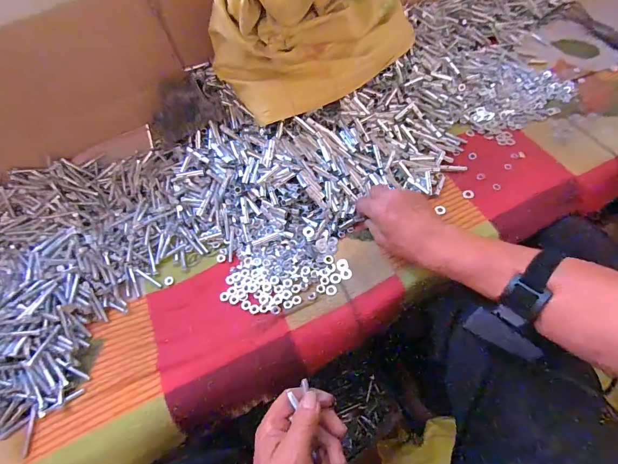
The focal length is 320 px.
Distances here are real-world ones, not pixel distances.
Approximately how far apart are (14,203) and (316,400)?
1.932 feet

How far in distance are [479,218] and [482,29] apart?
0.487m

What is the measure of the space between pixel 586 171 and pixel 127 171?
2.610 ft

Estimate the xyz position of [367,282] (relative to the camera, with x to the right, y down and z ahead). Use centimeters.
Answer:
(8.6, 7.3, 47.7)

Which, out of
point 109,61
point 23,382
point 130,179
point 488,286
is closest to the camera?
point 488,286

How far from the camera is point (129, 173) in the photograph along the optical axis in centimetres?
60.3

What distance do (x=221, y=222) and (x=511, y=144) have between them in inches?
20.94

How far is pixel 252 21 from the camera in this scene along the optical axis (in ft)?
1.297

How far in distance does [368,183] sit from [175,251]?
339 mm

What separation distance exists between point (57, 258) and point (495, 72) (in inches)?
33.24

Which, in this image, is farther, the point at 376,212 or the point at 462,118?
the point at 462,118

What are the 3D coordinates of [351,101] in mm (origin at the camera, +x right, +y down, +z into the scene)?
(75, -227, 567)

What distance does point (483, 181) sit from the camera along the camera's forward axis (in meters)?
0.548

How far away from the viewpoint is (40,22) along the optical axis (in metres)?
0.456

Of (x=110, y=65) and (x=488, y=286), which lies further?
(x=110, y=65)

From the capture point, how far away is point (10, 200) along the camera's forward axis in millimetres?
550

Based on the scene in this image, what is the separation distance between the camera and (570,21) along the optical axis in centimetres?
72.6

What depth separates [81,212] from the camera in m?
0.544

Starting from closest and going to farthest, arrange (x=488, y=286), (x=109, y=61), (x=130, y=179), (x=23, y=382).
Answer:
(x=488, y=286)
(x=23, y=382)
(x=109, y=61)
(x=130, y=179)

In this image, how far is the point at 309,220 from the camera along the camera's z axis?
0.523m

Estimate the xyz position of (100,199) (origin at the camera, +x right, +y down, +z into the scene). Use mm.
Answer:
(-369, -57, 576)

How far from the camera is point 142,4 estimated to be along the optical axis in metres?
0.478

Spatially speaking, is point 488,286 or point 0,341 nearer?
point 488,286
